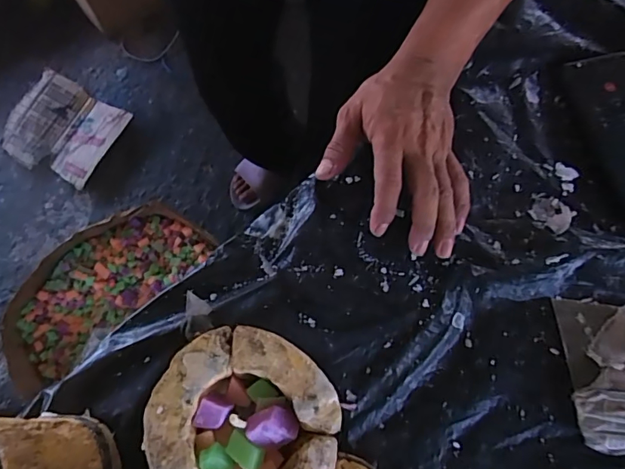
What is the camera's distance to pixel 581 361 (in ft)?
1.22

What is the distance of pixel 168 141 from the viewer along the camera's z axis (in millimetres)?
1210

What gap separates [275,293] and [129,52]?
3.796 feet

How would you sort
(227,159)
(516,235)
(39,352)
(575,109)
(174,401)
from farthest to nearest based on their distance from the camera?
(227,159) → (39,352) → (575,109) → (516,235) → (174,401)

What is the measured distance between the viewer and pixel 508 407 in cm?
37.3

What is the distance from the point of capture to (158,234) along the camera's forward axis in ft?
3.13

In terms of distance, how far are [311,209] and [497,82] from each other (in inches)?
8.44

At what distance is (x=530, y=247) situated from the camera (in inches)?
15.77

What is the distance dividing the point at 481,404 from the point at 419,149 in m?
0.20

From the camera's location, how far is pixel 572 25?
18.46 inches

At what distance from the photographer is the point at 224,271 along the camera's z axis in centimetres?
39.8

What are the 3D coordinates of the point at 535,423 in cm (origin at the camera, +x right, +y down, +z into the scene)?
(16.4, 14.1, 36.8)

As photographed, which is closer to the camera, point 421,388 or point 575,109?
point 421,388

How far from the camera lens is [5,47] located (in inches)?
48.68

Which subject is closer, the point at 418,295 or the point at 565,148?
the point at 418,295

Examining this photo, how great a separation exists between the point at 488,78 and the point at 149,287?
0.72 metres

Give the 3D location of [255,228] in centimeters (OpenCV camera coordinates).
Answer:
(-5.1, -0.5, 40.9)

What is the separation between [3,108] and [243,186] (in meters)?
0.72

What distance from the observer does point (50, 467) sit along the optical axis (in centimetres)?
26.0

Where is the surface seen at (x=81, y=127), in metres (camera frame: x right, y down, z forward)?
(-0.610, -0.282, 1.196)

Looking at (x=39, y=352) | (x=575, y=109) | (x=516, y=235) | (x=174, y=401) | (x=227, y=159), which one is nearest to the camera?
(x=174, y=401)

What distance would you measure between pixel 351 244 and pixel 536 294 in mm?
149

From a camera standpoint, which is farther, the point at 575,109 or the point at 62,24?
the point at 62,24
